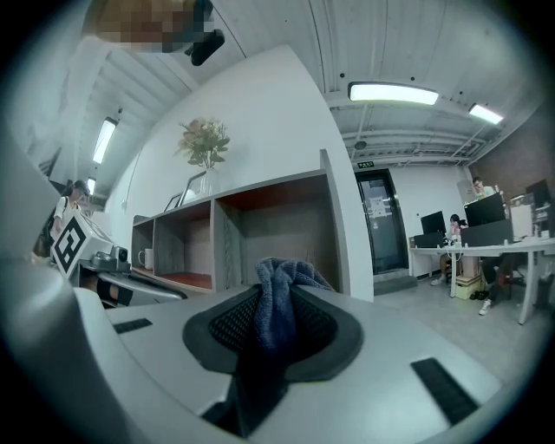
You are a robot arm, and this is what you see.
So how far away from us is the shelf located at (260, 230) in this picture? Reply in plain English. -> The distance from the camera to the shelf located at (260, 230) is 0.378 m.
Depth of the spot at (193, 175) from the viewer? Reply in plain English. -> In camera coordinates, the spot at (193, 175) has a depth of 0.541 m.
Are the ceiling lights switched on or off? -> Switched on.
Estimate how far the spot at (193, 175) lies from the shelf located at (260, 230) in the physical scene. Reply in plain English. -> The segment joining the shelf located at (260, 230) and the spot at (193, 175) has a length of 0.449 m.
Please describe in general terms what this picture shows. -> A fisheye view of an office shows a gripper holding a dark blue cloth in front of a grey shelving unit topped with flowers, with people and desks with monitors in the background.
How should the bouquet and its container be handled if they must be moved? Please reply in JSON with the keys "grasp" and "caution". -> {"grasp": "Hold the container firmly around its body rather than by the flowers.", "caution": "Keep it upright and move it slowly, as the container may be fragile and may hold water."}
